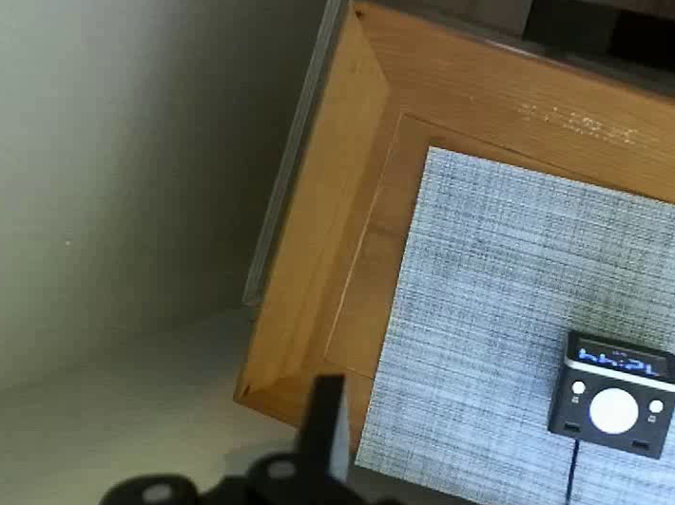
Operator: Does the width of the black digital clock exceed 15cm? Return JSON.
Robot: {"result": false}
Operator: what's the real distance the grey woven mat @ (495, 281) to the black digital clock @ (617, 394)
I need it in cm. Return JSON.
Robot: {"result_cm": 15.4}
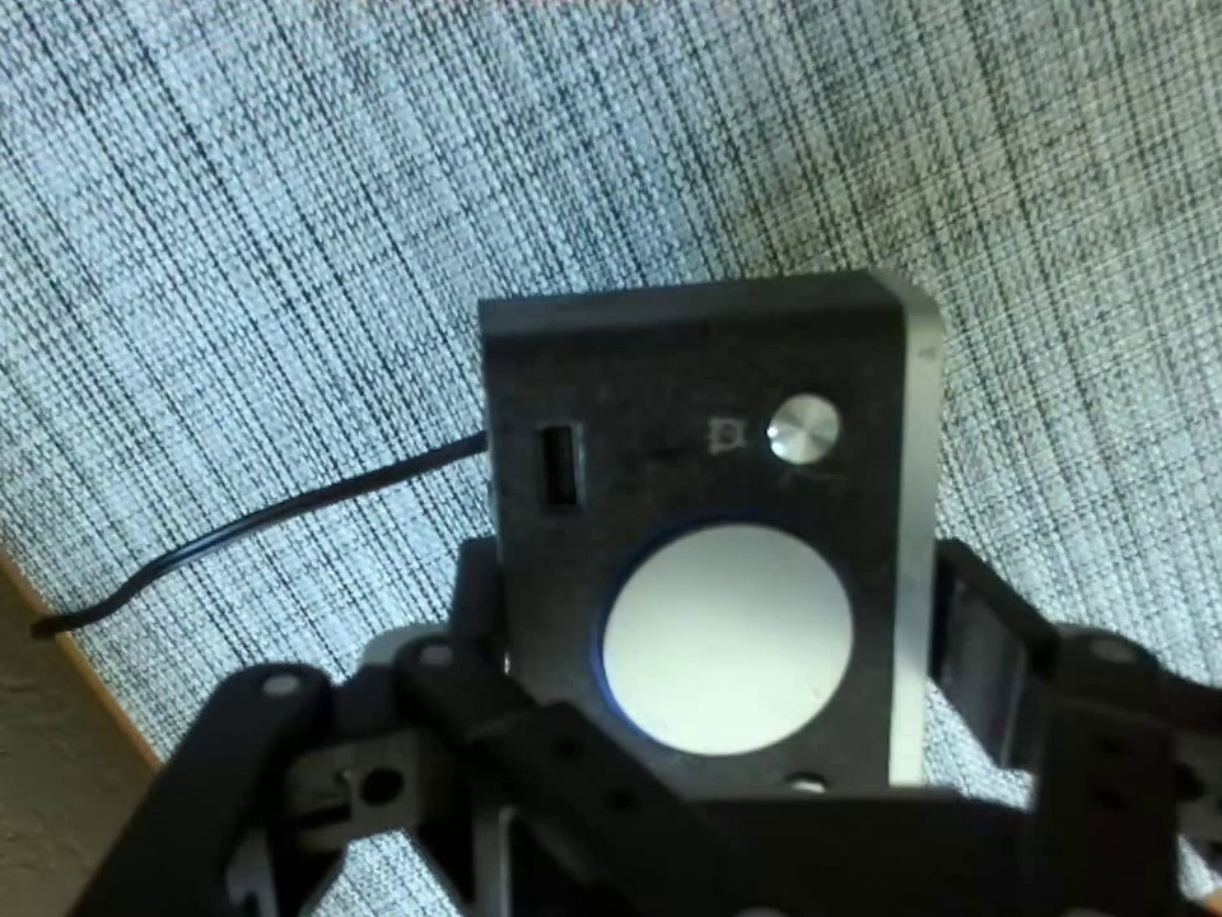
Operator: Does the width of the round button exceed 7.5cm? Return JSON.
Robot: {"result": false}
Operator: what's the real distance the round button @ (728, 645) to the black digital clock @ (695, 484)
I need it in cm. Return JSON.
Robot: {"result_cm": 2.6}
